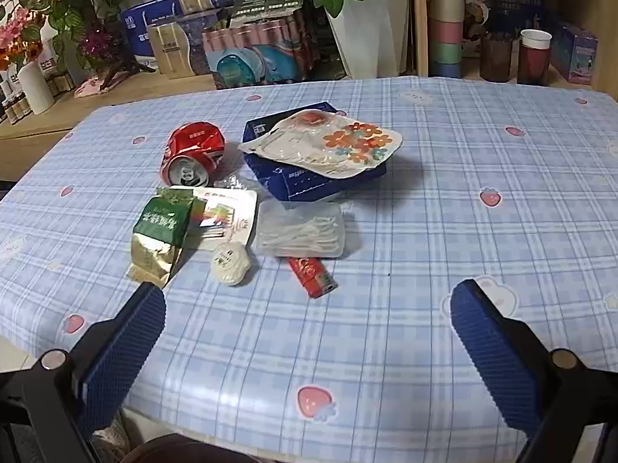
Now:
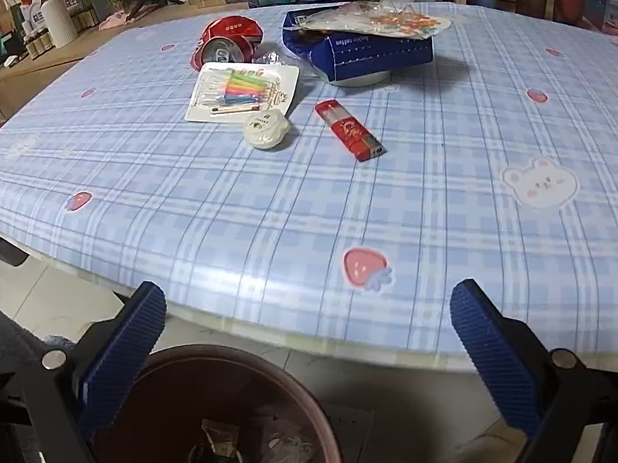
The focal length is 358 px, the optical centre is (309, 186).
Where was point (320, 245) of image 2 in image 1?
[278, 383]
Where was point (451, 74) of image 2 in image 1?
[406, 181]
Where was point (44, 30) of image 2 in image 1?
[21, 95]
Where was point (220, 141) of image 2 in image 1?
[191, 271]
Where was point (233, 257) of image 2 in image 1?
[209, 390]
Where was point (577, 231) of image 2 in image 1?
hidden
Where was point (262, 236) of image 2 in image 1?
[231, 374]
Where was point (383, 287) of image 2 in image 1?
[329, 418]
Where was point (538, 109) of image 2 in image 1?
[490, 215]
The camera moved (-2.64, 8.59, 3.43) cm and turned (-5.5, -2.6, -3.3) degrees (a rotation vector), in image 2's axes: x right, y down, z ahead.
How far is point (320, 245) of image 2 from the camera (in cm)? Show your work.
Match in image 1: (278, 383)
Lens distortion: too large to triangulate
Estimated depth ≈ 21.5 cm
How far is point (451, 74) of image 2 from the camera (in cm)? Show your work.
Match in image 1: (406, 181)
Lens distortion: too large to triangulate
Estimated depth ≈ 35.4 cm
